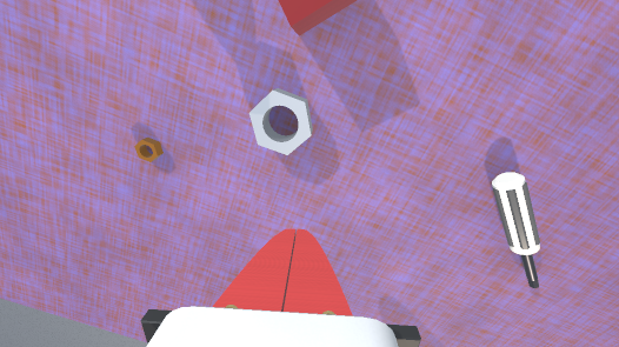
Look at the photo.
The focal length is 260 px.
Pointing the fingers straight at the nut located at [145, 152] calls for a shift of 0.127 m to the left and 0.033 m up.
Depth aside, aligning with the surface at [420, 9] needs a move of 0.075 m to the right and 0.127 m up.
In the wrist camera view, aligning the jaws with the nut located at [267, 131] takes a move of 0.024 m to the left and 0.053 m up.
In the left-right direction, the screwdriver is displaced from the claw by 0.163 m to the right.
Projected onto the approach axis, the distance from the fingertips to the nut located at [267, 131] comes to 0.055 m.
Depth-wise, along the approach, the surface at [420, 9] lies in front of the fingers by 0.065 m.
